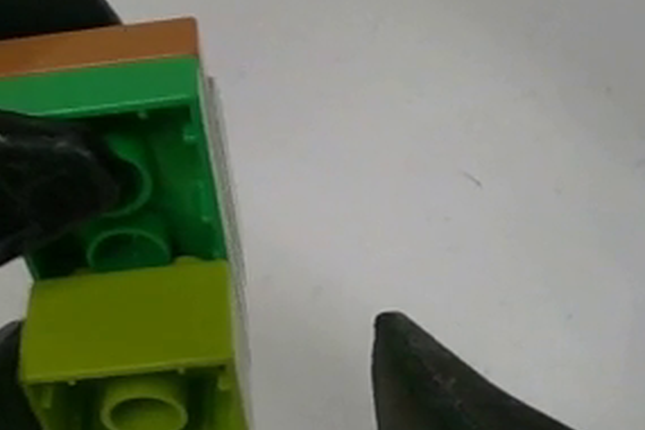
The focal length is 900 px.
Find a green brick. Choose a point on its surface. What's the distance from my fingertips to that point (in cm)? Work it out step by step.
Where the fingertips would meet: pixel (208, 335), depth ≈ 14.9 cm
Green brick: pixel (127, 354), depth ≈ 12.7 cm
Ahead = object depth − fingertip depth = 12.7 − 14.9 = -2.2 cm
Right of the fingertips ≈ -1.1 cm
Down from the fingertips ≈ 0.0 cm
Total distance = √(ahead² + right² + down²) = √((-2.2)² + (-1.1)² + 0.0²) = 2.5 cm
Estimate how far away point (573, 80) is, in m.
0.37
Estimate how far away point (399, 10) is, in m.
0.43
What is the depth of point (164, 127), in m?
0.12
